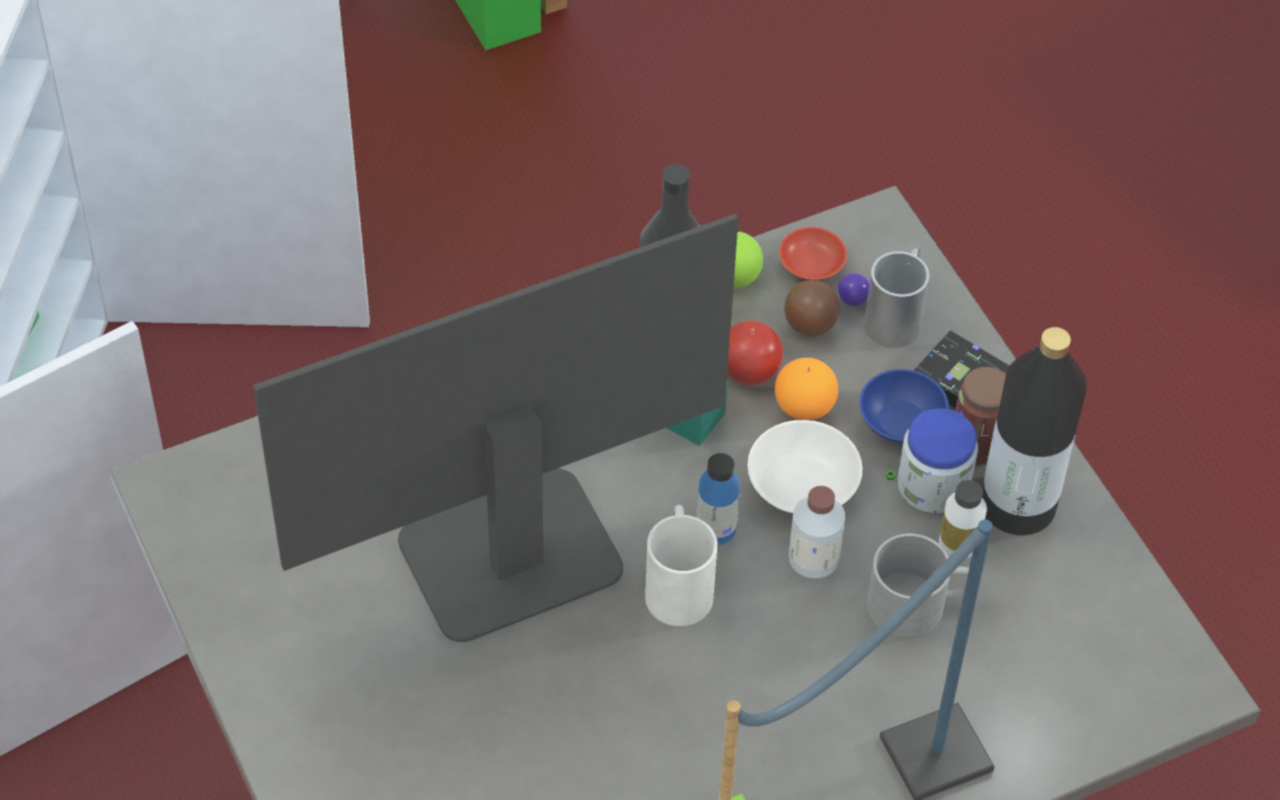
the spot at (767, 221) → the bowl at (813, 253) length: 0.8 metres
the mug at (680, 569) → the spot at (972, 389) length: 0.4 metres
the spot at (880, 280) → the bottle at (816, 533) length: 0.4 metres
the spot at (59, 513) → the spot at (527, 501) length: 0.7 metres
the spot at (671, 564) → the spot at (829, 511) length: 0.2 metres
sensor-to-bowl at (813, 253) distance: 3.4 metres
the mug at (680, 569) depth estimate: 3.1 metres
